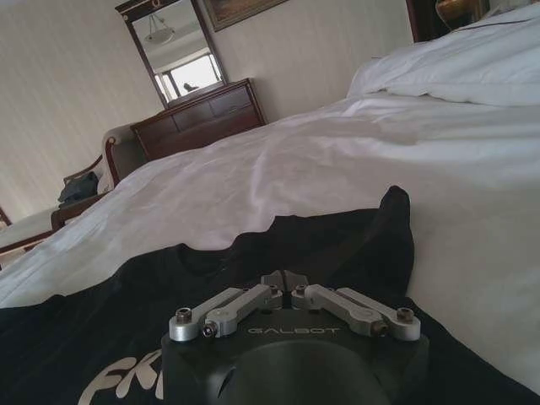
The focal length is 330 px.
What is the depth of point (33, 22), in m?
3.129
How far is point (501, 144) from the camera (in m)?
0.376
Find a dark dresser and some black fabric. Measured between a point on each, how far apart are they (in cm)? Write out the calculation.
Dark dresser: at (228, 111), depth ~ 291.9 cm
Black fabric: at (81, 187), depth ~ 311.2 cm
Gap in the image plane ~ 156.2 cm
Depth gap = 311.2 - 291.9 = 19.3 cm
Straight-line distance = sqrt(gap in the image plane**2 + depth gap**2) = sqrt(156.2**2 + 19.3**2) = 157.4 cm
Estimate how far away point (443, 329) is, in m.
0.206
